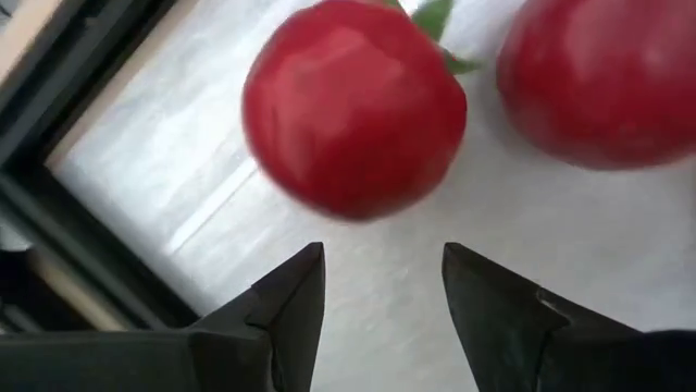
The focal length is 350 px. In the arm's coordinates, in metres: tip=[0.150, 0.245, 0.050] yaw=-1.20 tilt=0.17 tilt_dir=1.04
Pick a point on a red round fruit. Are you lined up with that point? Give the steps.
Red round fruit: at (353, 103)
Spot straight below the gripper: (386, 212)
Error right in the picture ~ -0.011 m
Error up in the picture ~ 0.047 m
Picture right, in the arm's axes = (cos(yaw), sin(yaw)) = (cos(-1.20), sin(-1.20)) = (0.362, -0.932)
Picture up, in the arm's axes = (-sin(yaw), cos(yaw)) = (0.932, 0.362)
Move = error right * picture right + error up * picture up = -0.011 * (0.362, -0.932) + 0.047 * (0.932, 0.362) = (0.040, 0.027) m
Target = tip + move = (0.150, 0.245) + (0.040, 0.027) = (0.190, 0.272) m
Length of the move = sqrt(0.040**2 + 0.027**2) = 0.048 m
Lined up (within 0.02 m)? 0.048 >= 0.02, so no
